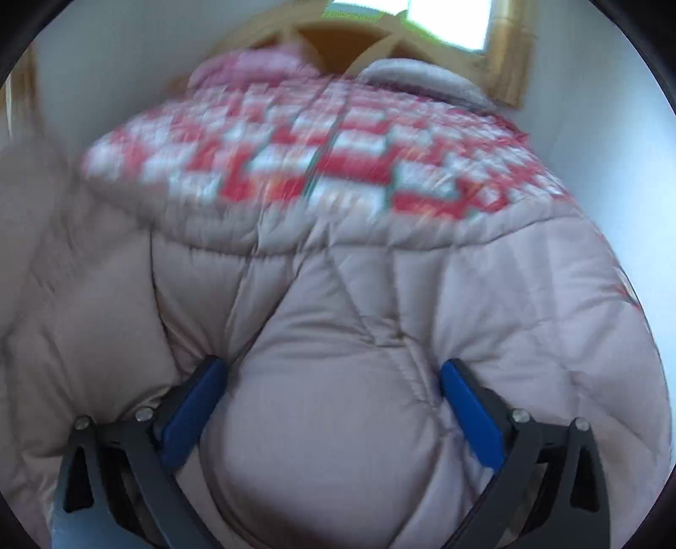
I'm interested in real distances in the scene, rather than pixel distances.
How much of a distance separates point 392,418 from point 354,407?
1.6 centimetres

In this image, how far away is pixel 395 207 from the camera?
22.2 centimetres

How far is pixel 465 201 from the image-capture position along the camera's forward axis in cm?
25.0

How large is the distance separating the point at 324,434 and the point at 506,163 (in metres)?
0.550

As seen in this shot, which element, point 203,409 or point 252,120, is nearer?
point 203,409

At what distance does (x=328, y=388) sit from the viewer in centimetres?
9.8

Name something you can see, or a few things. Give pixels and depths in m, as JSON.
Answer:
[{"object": "jacket", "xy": [338, 443], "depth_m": 0.082}]

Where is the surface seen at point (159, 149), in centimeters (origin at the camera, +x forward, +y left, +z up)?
(30.0, 27.0, 21.9)

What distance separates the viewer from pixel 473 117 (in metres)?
0.661

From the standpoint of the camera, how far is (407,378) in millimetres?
104

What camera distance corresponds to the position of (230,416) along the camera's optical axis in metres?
0.091

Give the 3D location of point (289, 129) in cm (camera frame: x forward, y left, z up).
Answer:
(33.9, 6.3, 24.2)

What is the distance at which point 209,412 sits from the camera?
0.286 feet

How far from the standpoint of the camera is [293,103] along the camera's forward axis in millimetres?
460

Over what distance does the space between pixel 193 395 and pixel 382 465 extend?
7.2cm

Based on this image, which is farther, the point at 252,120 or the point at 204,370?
the point at 252,120

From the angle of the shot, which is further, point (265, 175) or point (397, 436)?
point (265, 175)

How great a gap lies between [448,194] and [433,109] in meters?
0.585
